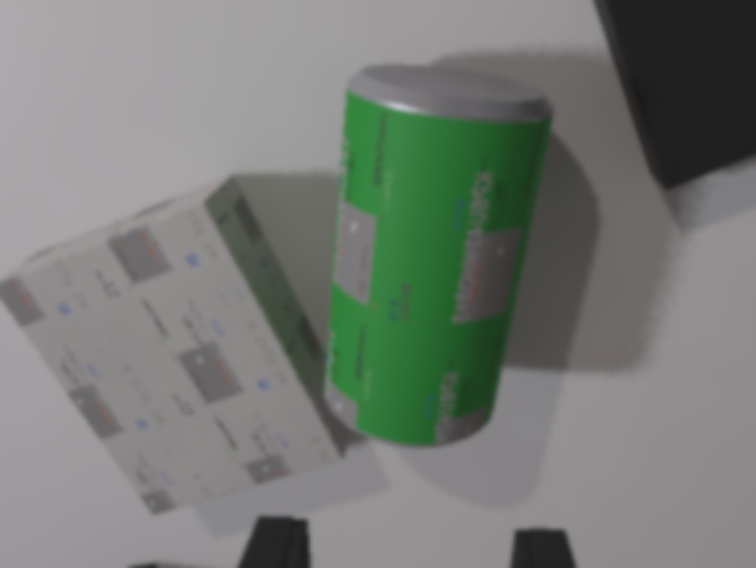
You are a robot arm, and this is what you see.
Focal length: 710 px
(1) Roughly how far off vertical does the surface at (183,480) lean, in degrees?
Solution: 90
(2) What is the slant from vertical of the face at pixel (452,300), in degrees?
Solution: 74
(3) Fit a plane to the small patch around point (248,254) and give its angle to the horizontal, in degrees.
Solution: 89
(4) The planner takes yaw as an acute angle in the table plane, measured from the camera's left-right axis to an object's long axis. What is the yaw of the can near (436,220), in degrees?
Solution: 85
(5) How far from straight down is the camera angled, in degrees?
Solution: 25
